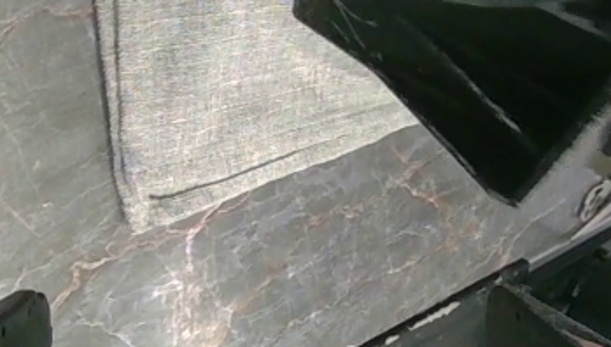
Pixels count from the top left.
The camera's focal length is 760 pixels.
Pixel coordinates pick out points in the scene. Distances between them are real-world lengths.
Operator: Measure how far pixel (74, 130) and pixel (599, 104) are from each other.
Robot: Close to 6.1 in.
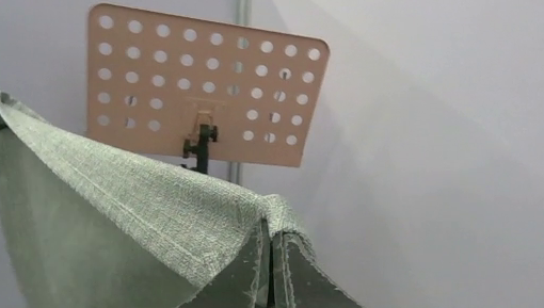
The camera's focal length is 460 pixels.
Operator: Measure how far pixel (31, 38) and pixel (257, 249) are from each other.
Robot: Close to 34.5 in.
